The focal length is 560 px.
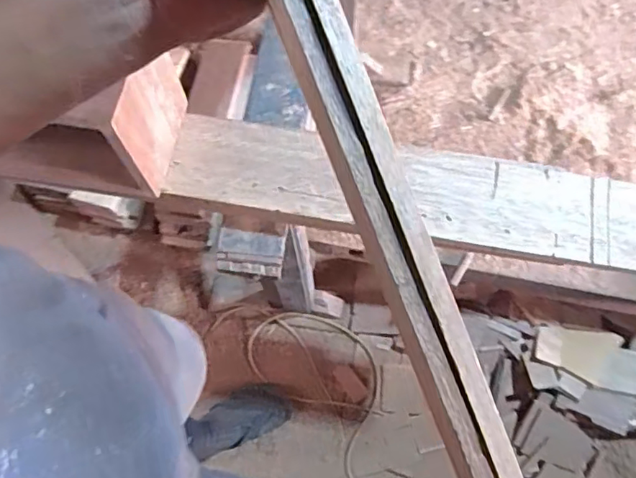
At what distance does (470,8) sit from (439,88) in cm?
29.7

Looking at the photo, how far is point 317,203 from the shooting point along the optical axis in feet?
2.038

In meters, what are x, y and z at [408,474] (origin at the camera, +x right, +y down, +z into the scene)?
(0.202, 0.527, 1.237)

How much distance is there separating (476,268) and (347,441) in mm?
516

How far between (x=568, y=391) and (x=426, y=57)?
3.302ft

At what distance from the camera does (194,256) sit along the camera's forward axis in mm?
1429

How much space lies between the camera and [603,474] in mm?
1192

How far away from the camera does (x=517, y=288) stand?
3.695ft

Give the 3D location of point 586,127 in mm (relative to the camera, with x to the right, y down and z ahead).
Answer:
(730, -304, 1503)

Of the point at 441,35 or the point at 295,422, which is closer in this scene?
the point at 295,422

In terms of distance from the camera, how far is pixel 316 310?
4.420 ft

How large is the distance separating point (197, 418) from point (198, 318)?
0.239 metres

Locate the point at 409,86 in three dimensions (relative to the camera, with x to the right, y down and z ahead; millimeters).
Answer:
(264, -438, 1602)

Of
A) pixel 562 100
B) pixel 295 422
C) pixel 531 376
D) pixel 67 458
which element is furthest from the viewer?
pixel 562 100

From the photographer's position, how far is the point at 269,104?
0.723 metres

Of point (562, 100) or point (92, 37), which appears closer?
point (92, 37)

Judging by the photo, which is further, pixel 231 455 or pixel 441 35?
pixel 441 35

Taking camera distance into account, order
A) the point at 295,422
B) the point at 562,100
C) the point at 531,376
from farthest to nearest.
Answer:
the point at 562,100, the point at 295,422, the point at 531,376

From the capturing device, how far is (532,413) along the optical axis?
1.185 metres

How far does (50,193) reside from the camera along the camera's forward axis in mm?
1356

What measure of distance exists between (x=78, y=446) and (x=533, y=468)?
1.126 meters

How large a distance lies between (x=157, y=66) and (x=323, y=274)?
2.964 feet

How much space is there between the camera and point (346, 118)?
26.5 cm
